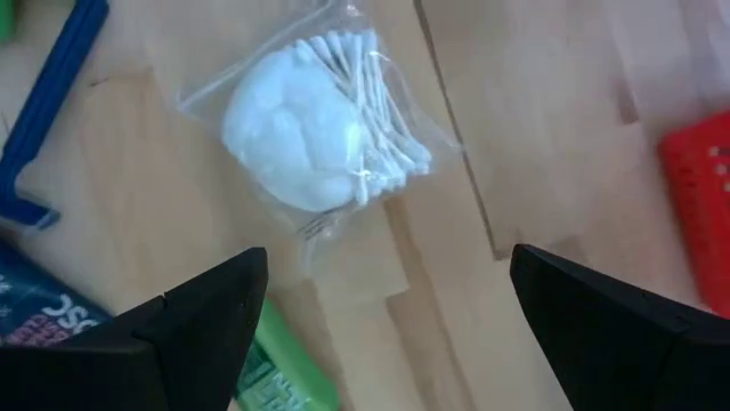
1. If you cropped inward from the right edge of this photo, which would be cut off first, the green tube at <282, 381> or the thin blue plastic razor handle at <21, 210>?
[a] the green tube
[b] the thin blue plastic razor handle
[a]
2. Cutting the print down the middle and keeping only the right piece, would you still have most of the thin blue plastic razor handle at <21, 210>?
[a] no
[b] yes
[a]
